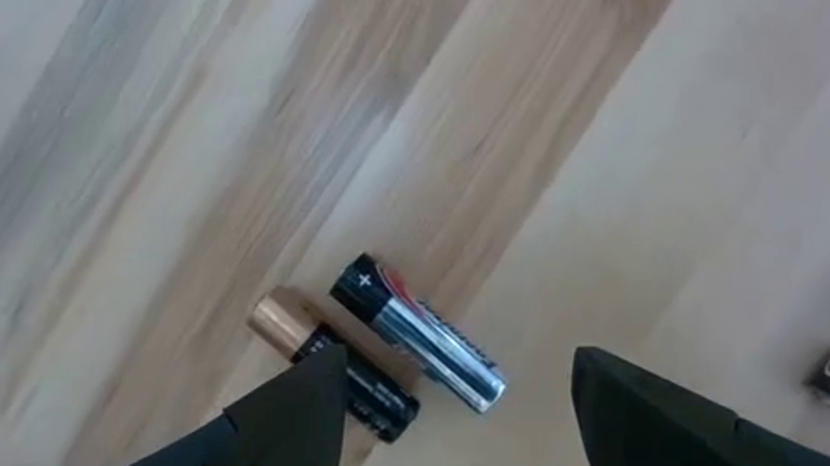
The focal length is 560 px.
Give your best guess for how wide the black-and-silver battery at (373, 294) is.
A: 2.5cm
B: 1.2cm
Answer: B
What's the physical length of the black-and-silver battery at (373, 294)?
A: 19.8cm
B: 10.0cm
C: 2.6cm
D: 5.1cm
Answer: D
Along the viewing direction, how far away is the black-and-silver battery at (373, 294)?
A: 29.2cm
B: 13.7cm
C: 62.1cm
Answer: B
